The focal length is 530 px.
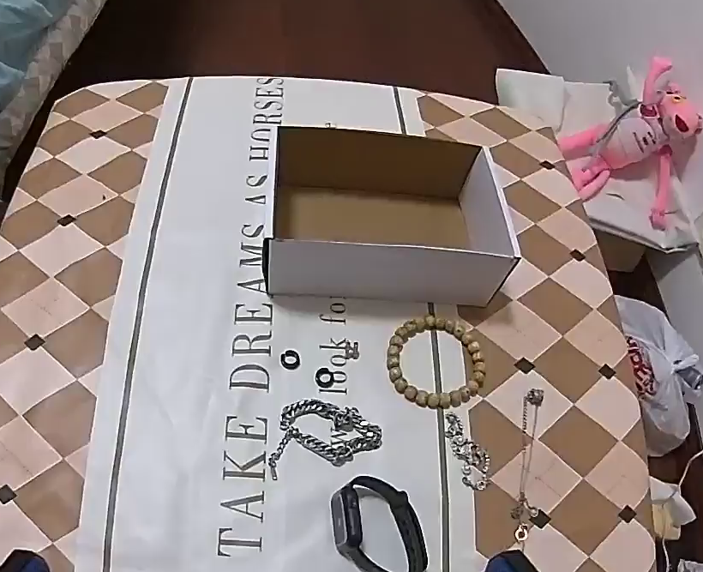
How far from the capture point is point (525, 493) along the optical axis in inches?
13.60

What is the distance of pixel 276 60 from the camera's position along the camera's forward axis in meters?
1.330

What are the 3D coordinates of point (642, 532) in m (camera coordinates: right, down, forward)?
(0.242, 0.176, 0.341)

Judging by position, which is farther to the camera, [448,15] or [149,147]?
[448,15]

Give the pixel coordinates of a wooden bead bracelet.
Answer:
(434,365)

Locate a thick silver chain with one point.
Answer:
(329, 432)

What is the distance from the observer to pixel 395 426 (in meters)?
0.358

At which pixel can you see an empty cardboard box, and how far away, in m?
[389,222], 0.455 m

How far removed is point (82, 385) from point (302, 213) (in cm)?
22.7

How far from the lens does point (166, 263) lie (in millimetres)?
403

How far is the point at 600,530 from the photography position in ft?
1.109

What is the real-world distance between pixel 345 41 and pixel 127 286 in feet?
4.188

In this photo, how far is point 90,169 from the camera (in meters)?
0.451

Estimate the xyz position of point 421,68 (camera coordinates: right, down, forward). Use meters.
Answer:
(0.213, -0.622, 1.402)

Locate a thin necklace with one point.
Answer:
[526, 458]

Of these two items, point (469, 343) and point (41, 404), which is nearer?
point (41, 404)

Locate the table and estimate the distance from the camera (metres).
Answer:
(21, 351), 0.343 metres

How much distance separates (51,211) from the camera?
1.373ft

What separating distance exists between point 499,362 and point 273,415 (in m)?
0.180

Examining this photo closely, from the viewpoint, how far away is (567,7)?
3.999 ft

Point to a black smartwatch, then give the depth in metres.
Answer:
(381, 526), 0.318 metres

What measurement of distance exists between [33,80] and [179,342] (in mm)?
463

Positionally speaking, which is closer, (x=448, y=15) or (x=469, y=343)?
(x=469, y=343)
